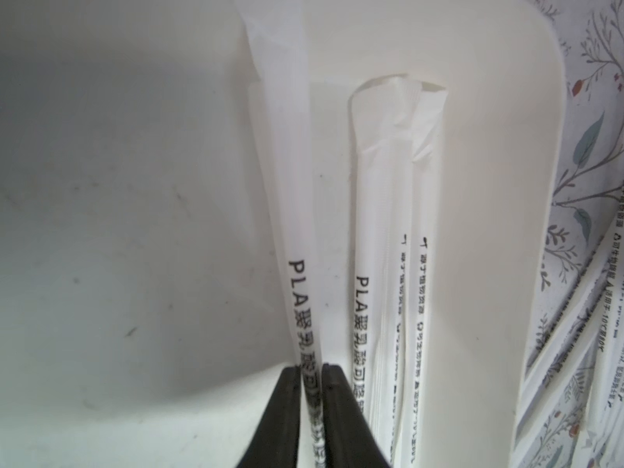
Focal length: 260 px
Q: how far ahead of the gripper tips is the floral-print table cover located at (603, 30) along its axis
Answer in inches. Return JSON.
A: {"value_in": 3.3}
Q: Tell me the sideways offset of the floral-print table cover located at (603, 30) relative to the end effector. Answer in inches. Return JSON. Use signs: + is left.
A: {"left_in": -5.1}
